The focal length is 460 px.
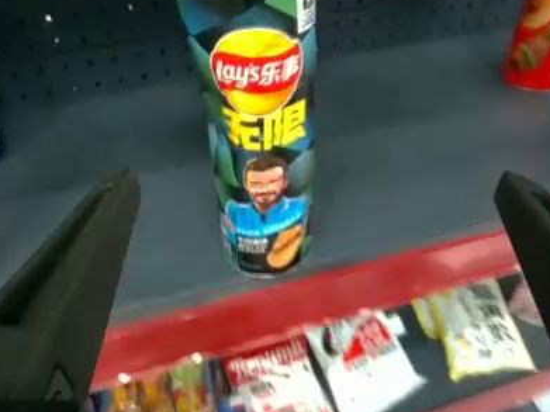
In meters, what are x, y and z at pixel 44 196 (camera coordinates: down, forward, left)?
(-0.008, 0.386, 0.191)

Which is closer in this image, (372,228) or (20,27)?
(372,228)

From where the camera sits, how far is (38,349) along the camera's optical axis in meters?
0.07

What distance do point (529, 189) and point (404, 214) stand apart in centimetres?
24.1

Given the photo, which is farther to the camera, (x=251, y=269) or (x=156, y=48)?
(x=156, y=48)

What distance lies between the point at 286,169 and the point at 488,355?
0.59 meters

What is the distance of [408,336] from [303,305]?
467 mm

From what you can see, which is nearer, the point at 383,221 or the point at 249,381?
the point at 383,221

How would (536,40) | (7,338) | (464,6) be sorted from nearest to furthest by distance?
(7,338) → (536,40) → (464,6)

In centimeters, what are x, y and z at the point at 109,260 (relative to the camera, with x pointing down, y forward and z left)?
(1.3, 10.8, 3.9)

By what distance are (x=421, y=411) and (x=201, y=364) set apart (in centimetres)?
31.9

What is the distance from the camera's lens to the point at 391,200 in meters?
0.37

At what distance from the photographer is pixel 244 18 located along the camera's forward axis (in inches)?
7.49

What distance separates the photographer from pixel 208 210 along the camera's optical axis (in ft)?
1.20

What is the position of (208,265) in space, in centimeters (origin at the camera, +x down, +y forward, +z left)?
(4.2, 32.6, 4.7)

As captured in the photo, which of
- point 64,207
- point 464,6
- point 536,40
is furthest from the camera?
point 464,6

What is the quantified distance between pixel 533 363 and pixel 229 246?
60.7 centimetres

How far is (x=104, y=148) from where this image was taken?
0.43 m

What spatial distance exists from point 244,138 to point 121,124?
0.26 metres

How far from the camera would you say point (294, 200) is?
0.27 meters

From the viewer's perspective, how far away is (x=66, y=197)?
0.38m

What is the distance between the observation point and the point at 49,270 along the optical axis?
93mm

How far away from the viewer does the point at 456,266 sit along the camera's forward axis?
34.2 cm
